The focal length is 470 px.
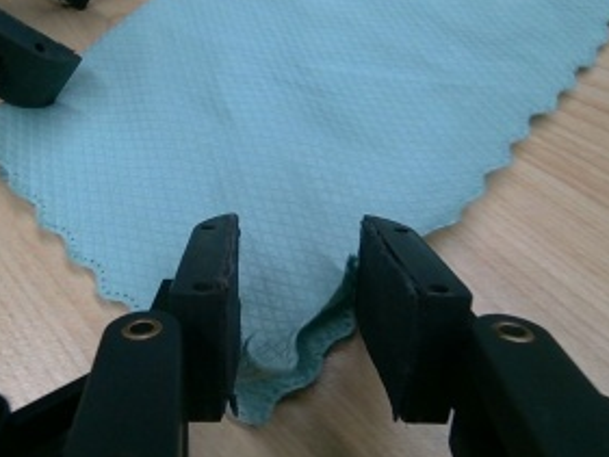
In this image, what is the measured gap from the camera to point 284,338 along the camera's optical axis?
0.09m

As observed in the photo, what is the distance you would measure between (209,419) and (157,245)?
0.146 feet

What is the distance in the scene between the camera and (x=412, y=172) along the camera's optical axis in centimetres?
13.4

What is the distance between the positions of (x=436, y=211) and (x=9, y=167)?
116mm

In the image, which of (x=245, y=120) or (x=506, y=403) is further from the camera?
(x=245, y=120)

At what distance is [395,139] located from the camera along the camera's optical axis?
140mm

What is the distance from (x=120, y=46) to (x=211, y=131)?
0.173 ft

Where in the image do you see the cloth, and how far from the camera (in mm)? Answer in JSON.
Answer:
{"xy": [313, 111], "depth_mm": 144}

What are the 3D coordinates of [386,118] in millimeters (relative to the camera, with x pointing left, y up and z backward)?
(-24, 33, -144)

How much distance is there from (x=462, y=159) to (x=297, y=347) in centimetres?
7.6

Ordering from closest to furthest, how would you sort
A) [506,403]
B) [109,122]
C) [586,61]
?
[506,403], [109,122], [586,61]

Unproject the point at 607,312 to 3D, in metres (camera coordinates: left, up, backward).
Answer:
(-0.069, -0.019, -0.114)

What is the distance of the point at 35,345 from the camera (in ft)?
0.34

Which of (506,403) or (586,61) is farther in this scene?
(586,61)

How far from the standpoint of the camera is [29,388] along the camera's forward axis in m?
0.10

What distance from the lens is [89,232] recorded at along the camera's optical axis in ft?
0.38

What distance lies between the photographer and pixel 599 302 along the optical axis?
11.5cm

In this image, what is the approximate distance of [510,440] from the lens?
55 millimetres
